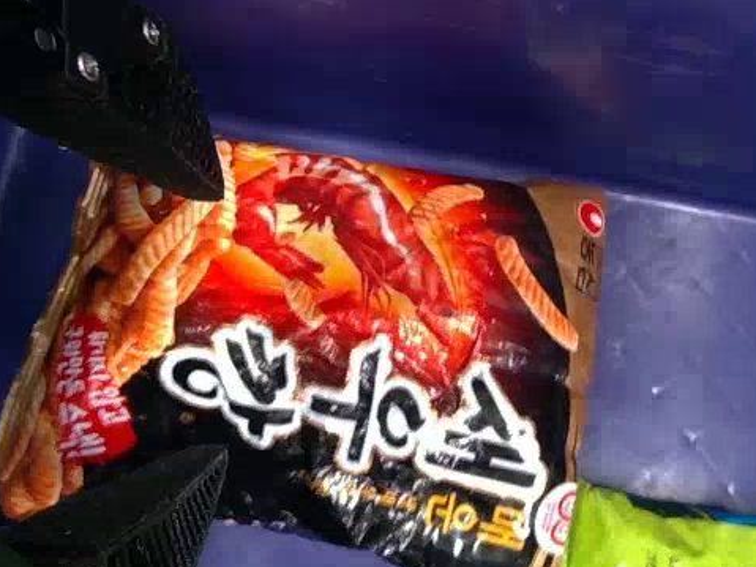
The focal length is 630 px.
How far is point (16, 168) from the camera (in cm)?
26.8
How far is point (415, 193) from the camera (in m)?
0.233
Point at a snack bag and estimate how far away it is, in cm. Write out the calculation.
Position in the image: (374, 330)
Edges: (50, 306), (582, 406)
Span in pixels = √((582 − 50)² + (406 − 306)²) = 541 px
Real span ≈ 19.3 cm
Depth = focal length × real span / span in pixels = 630 × 19.3 / 541 = 22.5 cm
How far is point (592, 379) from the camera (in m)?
0.275
